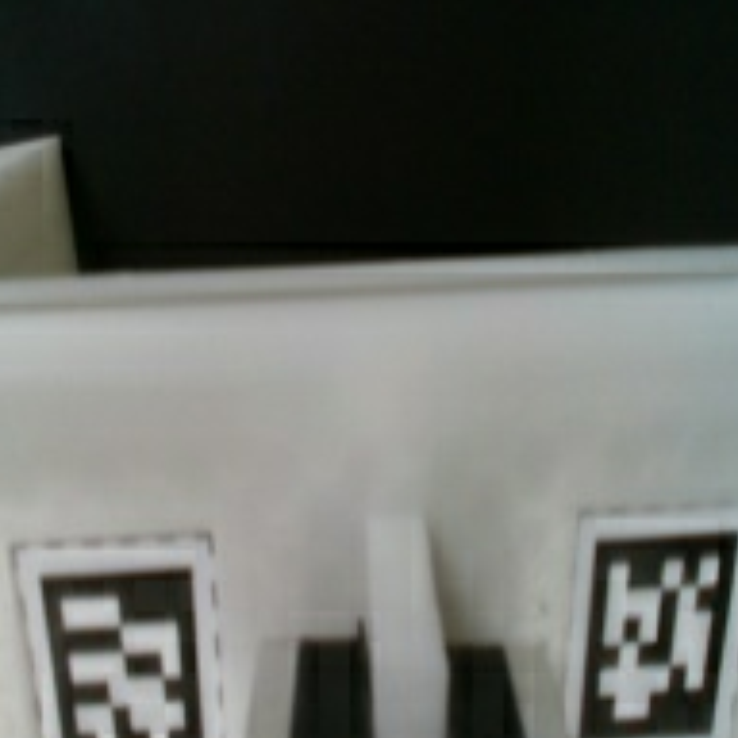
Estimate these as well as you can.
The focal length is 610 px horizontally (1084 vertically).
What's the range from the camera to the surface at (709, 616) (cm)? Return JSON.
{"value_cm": 11.7}
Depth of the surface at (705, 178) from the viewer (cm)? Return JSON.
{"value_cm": 14.3}
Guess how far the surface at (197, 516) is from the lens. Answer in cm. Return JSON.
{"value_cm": 10.7}
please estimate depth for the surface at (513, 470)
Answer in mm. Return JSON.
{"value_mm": 108}
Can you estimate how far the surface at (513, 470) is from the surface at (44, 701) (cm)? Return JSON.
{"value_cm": 9.0}
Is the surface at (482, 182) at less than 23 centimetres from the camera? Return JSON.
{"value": true}
